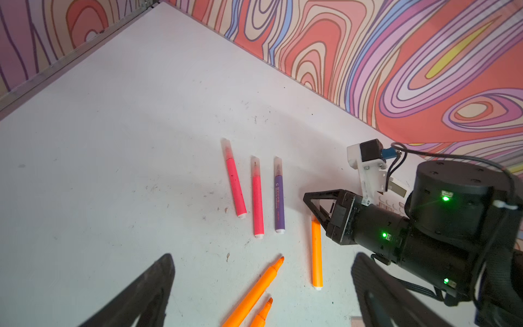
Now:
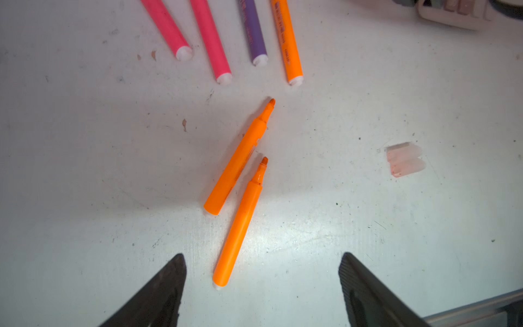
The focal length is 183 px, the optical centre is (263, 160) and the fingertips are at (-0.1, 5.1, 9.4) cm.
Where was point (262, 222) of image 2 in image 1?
out of view
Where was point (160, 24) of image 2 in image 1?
[237, 198]
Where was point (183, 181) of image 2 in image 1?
[213, 300]
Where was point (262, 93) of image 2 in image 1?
[277, 250]
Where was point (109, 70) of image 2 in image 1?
[200, 211]
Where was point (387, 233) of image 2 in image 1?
out of view
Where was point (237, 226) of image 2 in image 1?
out of view
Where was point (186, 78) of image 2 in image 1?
[238, 227]
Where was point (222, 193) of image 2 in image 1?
[237, 320]
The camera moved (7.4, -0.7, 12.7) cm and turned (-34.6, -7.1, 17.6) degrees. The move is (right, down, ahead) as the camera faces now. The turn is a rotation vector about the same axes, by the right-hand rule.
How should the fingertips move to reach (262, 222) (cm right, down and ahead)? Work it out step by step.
In image 1: out of view, so can't triangulate
Estimated depth ≈ 18.8 cm
Right of the camera ≈ -0.1 cm
Down from the camera ≈ 5.9 cm
Offset = (right, down, depth) - fingertips = (-0.1, 5.9, 18.8) - (-0.1, 5.1, 9.4) = (0.0, 0.8, 9.4) cm
Is that point where the fingertips would close? no
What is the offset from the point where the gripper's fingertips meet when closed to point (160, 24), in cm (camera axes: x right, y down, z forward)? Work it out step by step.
In image 1: (237, 198)
Lens distortion: small
Without the rotation = (237, 198) rotated by (34.6, 7.1, -17.6) degrees = (255, 88)
Parallax in x = 255 - 160 = 95 px
Pixels from centre = 255 - 263 = -8 px
Depth = (focal length × move right - pixels from centre × move ahead) / parallax = (183 × 7.4 - (-8) × 12.7) / 95 = (1354.2 - (-101.6)) / 95 = 1455.8 / 95 = 15.3 cm
Right of the camera ≈ -8.6 cm
Down from the camera ≈ -10.6 cm
Offset = (right, down, depth) - fingertips = (-8.6, -10.6, 15.3) - (-0.1, 5.1, 9.4) = (-8.5, -15.7, 5.9) cm
Is that point where the fingertips would close? no
